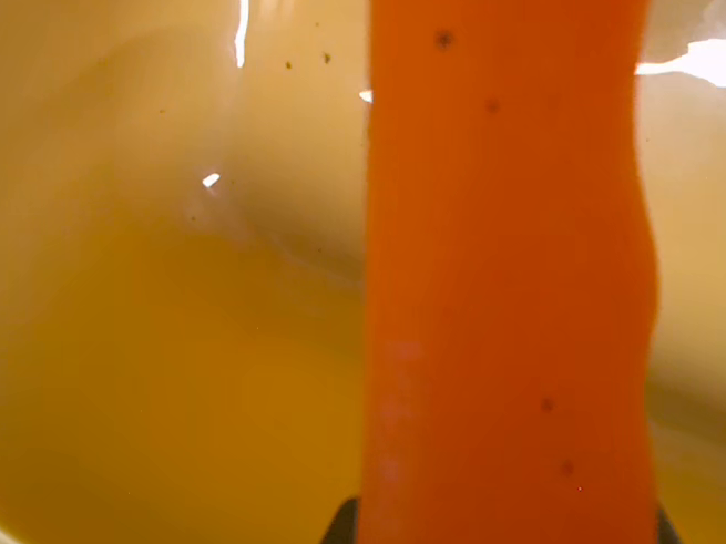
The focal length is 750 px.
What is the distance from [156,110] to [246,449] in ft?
0.200

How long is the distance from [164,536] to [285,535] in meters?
0.020

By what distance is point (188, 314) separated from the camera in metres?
0.156

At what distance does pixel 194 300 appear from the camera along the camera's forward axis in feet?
0.515

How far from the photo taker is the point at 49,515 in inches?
5.60

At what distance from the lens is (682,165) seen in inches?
5.18

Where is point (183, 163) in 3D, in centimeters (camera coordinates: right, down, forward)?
(-3.4, -2.1, 15.5)

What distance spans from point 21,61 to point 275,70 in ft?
0.150

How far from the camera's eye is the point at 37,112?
124mm

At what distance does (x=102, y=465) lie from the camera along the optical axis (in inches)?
5.73

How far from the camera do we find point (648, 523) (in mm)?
74

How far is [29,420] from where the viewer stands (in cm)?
14.2

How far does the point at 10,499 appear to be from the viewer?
0.461 feet

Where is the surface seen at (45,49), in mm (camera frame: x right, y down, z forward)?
(-47, -32, 118)

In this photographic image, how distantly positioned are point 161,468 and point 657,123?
0.105 m

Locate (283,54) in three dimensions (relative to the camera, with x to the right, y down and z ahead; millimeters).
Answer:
(-14, -40, 144)
